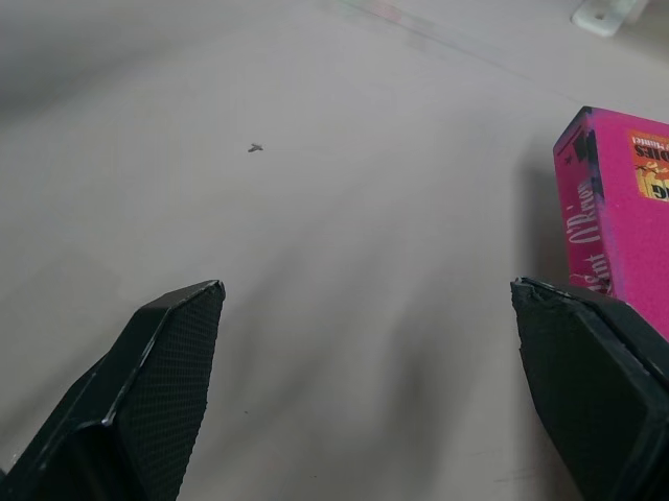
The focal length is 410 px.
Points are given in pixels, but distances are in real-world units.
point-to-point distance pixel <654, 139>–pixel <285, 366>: 8 in
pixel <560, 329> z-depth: 3 in
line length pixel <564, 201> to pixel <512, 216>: 1 in
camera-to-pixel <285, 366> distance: 6 in
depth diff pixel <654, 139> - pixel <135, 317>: 5 in
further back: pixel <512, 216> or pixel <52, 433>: pixel <512, 216>
